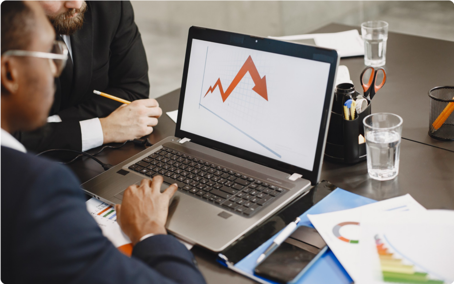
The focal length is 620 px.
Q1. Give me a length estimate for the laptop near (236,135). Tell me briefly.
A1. About 46 cm, I think.

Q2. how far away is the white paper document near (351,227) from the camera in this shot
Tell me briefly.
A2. Maybe 107 cm.

